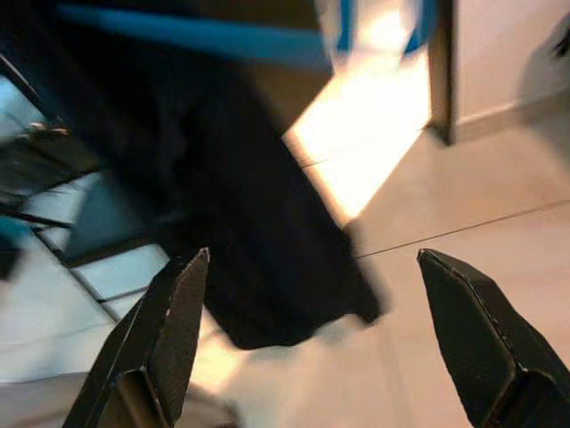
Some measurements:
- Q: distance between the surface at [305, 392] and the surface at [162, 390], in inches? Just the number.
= 34.2
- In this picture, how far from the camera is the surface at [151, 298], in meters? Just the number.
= 0.083
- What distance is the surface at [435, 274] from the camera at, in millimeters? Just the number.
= 104
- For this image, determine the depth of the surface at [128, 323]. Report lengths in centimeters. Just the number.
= 7.8
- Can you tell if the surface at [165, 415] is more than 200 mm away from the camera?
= nope
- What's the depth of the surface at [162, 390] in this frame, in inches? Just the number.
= 2.9
